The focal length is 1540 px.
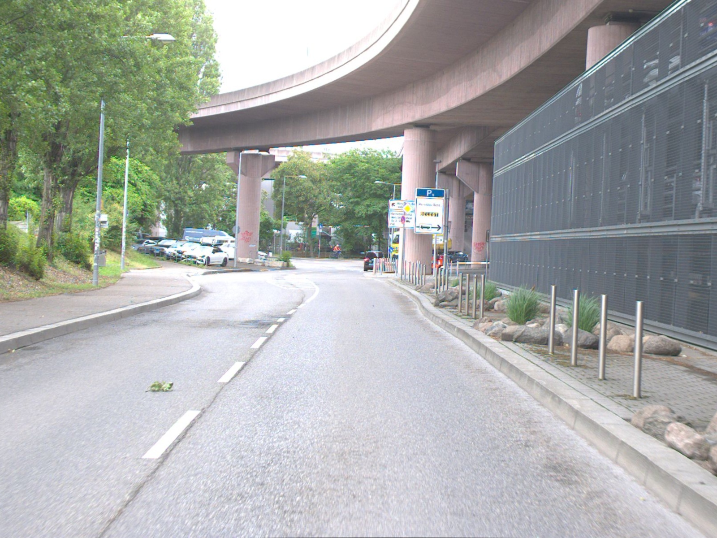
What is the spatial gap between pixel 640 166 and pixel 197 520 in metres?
24.3

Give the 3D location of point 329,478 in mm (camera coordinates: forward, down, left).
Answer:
(10104, 1369, 194)

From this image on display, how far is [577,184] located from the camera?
41259 millimetres

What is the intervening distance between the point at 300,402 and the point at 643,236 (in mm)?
17255

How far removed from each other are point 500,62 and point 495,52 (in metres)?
1.84

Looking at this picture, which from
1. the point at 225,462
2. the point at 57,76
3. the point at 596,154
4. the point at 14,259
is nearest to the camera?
the point at 225,462

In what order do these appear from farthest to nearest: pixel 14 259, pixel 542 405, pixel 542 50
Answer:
pixel 542 50 → pixel 14 259 → pixel 542 405

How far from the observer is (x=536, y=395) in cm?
1601

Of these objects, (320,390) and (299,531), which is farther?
(320,390)

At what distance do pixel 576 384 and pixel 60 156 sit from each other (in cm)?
4147

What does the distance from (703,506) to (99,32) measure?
2904 cm

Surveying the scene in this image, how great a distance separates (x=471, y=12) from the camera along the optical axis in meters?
61.8

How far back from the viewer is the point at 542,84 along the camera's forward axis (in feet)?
212

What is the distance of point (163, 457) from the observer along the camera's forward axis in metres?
10.9

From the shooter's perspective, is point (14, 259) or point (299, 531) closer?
point (299, 531)

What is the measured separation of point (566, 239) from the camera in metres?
42.9

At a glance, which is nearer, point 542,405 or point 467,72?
point 542,405

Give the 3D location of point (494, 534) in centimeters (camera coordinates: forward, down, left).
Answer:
(818, 140, -73)

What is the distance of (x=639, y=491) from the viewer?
383 inches

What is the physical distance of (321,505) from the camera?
898cm

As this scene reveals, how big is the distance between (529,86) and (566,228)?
78.0 ft

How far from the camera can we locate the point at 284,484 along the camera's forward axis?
9.98 meters

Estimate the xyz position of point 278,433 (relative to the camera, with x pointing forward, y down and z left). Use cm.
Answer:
(1236, 132, 64)
